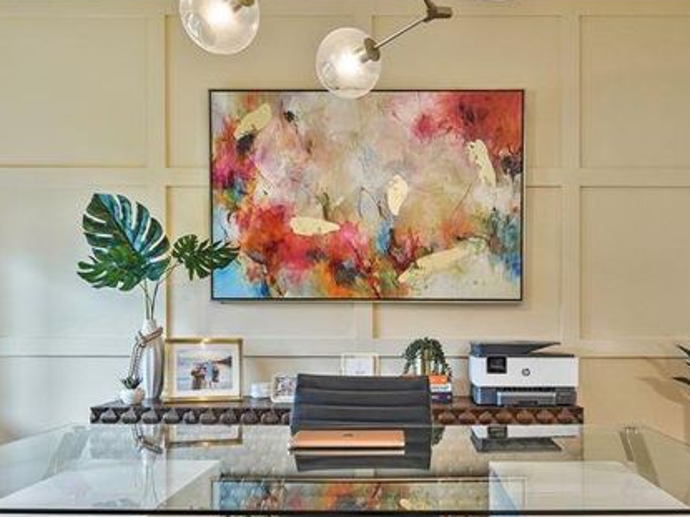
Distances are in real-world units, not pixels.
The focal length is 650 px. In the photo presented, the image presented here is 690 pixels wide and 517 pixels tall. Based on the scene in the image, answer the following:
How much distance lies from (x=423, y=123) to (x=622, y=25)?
3.88ft

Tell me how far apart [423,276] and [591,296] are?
905 mm

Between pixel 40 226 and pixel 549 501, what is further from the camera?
pixel 40 226

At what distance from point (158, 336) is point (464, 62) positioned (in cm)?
209

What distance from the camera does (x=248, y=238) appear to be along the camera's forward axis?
11.6ft

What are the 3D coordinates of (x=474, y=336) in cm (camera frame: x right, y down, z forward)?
(70, 42, 336)

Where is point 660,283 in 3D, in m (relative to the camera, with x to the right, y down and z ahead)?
(1.69, 0.13, 3.24)

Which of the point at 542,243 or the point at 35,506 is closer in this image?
the point at 35,506

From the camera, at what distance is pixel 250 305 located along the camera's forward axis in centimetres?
356

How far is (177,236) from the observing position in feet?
11.9

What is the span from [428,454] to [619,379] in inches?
79.6

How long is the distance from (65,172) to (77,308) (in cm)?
72

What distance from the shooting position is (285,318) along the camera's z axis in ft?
11.6

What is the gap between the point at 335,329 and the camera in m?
3.48

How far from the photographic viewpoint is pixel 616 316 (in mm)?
3266

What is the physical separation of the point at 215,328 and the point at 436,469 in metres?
2.26

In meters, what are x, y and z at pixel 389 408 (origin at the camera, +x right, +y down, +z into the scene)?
(0.16, 0.52, 2.19)

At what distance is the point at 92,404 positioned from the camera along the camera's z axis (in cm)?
365

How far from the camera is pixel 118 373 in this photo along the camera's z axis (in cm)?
364

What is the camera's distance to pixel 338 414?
221 centimetres

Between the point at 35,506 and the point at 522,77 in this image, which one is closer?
the point at 35,506
